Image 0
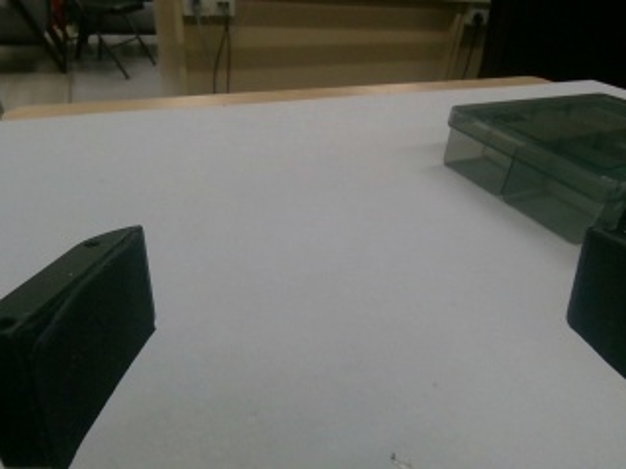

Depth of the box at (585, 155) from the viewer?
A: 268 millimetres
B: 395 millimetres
A
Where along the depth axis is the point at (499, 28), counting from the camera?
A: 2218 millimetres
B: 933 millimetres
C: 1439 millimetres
C
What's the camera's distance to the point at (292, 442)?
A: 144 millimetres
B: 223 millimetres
A
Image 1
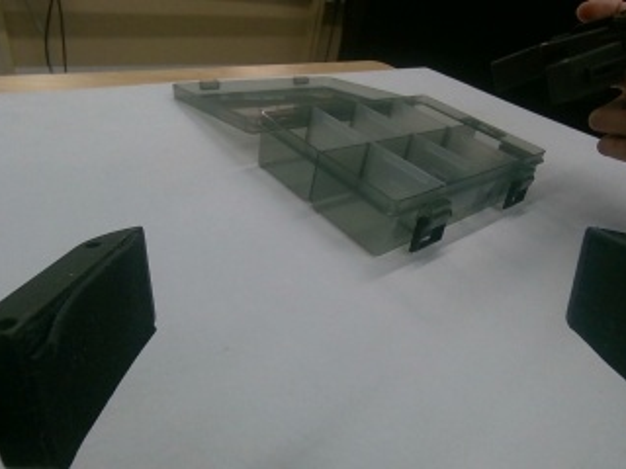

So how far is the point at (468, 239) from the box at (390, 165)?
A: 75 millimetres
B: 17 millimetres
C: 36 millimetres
A
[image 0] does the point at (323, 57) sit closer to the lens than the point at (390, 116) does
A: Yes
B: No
B
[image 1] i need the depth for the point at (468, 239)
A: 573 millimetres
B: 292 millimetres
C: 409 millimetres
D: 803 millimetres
B
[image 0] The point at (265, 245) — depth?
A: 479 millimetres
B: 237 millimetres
B
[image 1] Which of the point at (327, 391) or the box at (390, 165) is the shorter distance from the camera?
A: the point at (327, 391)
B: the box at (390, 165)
A
